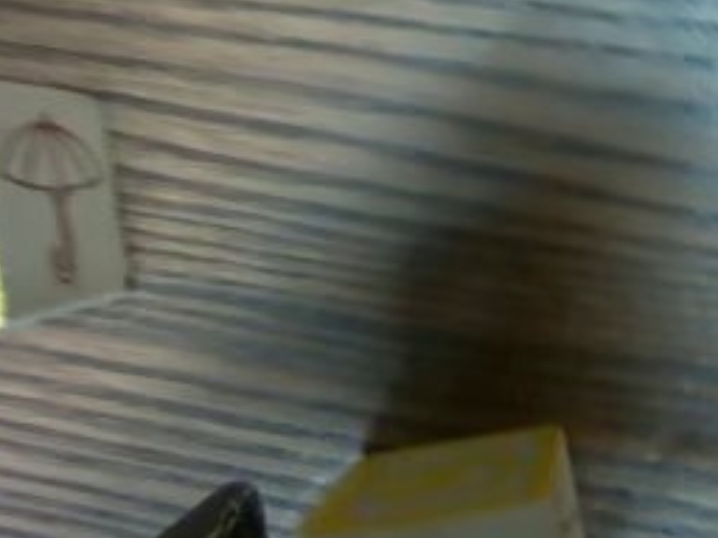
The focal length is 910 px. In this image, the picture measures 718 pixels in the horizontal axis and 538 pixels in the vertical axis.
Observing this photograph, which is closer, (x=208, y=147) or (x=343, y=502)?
(x=343, y=502)

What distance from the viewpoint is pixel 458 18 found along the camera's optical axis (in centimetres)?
12.3

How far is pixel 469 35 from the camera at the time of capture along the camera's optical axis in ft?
0.405

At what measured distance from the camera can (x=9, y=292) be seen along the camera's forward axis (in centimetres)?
11.3

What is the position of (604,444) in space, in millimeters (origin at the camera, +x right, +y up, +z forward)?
(34, -24, 125)

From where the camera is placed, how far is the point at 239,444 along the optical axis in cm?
13.8

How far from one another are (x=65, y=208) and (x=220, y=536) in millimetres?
58

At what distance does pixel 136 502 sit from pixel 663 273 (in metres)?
0.084

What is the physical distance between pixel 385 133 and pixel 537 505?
5.6cm

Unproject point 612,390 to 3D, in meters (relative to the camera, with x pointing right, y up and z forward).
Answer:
(0.035, -0.017, 0.124)

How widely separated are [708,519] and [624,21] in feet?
0.228

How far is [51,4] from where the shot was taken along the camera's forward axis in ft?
0.454

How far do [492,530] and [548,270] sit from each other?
40 mm

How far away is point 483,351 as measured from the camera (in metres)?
0.128

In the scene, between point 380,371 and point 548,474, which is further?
point 380,371

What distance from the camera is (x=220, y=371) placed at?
138 mm

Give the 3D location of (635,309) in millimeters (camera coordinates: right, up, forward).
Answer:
(38, -6, 122)

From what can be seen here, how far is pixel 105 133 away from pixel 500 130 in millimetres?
58

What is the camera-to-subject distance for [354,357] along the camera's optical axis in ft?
0.434

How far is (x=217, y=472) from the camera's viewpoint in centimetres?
14.0

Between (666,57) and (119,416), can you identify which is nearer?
(666,57)
